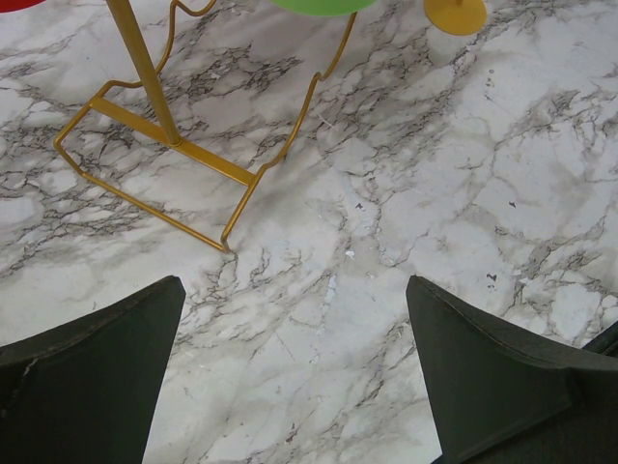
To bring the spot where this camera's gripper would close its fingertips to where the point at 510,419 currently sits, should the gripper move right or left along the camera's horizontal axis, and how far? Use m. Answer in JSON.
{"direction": "right", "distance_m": 0.046}

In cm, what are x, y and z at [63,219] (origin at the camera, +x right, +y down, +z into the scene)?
(-21.5, -1.5, 32.3)

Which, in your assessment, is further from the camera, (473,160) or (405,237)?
(473,160)

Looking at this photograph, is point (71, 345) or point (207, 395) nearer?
point (71, 345)

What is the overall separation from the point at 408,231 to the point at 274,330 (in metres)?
0.150

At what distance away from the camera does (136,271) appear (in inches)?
12.47

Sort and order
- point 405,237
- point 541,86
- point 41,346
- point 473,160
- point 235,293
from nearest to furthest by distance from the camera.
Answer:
point 41,346, point 235,293, point 405,237, point 473,160, point 541,86

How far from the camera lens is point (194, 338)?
0.306m

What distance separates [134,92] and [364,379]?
34.0 cm

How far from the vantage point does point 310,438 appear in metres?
0.293

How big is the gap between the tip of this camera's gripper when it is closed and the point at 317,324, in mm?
178

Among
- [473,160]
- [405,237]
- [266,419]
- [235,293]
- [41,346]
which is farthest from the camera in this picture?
[473,160]

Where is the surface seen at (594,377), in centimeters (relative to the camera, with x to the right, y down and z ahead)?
(3.9, 2.0, 5.2)

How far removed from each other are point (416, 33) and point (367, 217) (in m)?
0.230

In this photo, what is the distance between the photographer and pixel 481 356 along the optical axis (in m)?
0.086

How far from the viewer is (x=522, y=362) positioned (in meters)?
0.070

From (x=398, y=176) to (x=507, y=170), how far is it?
115 mm

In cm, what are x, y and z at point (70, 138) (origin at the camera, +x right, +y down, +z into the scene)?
(-22.2, -9.0, 34.5)

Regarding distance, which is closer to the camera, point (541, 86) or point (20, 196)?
point (20, 196)

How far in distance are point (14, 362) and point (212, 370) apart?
249 mm

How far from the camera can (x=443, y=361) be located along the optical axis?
110 mm

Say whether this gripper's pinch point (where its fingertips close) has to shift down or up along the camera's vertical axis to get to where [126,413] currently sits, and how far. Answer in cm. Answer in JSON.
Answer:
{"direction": "down", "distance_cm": 3.0}

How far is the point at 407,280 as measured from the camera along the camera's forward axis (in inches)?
13.25

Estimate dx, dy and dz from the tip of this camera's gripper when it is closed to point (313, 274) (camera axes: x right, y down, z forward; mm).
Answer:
(8, 14, 181)

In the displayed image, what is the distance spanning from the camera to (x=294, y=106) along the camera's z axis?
377 mm

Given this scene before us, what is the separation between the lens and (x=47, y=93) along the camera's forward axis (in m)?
0.356

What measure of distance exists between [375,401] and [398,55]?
348mm
